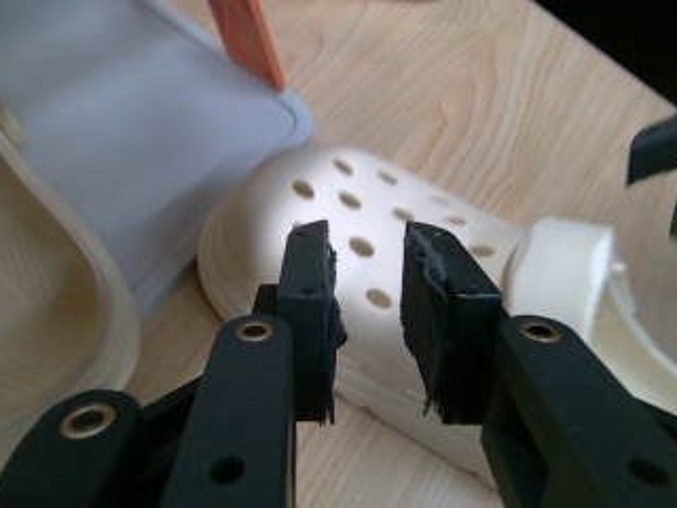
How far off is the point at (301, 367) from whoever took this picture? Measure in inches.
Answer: Roughly 3.1 in.
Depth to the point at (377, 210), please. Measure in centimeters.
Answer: Roughly 18.5 cm.
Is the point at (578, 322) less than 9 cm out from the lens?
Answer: No.
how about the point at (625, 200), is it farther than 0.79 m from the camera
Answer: No.
